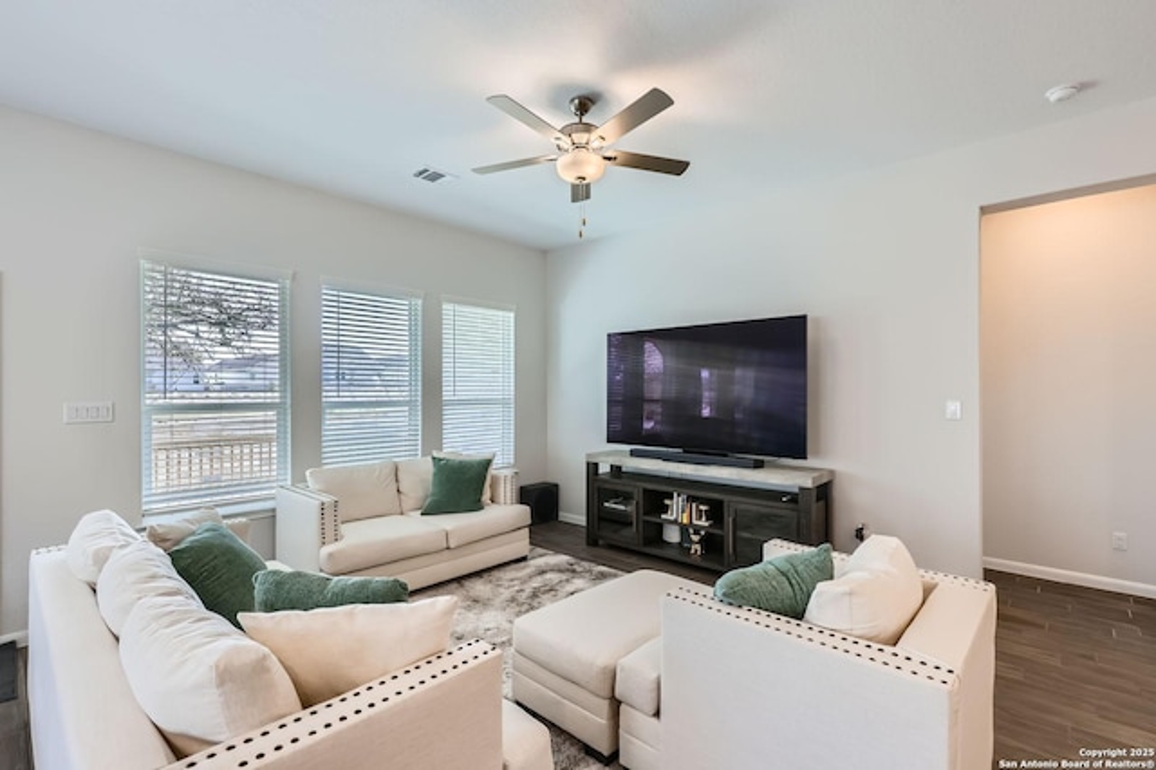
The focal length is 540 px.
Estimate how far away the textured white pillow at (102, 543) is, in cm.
190.2
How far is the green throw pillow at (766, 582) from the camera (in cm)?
169.5
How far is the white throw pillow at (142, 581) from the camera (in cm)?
152.0
